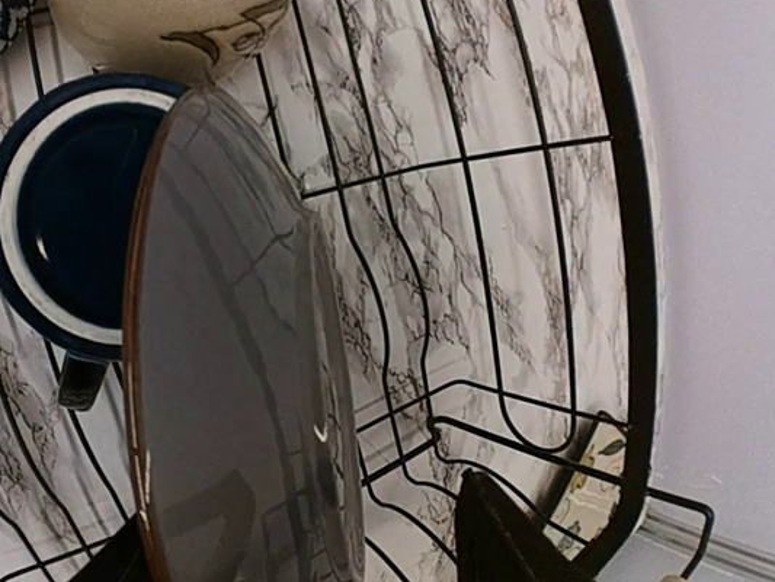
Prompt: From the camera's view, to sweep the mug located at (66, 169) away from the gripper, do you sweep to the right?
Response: no

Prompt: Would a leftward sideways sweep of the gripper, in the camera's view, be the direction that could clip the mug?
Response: yes

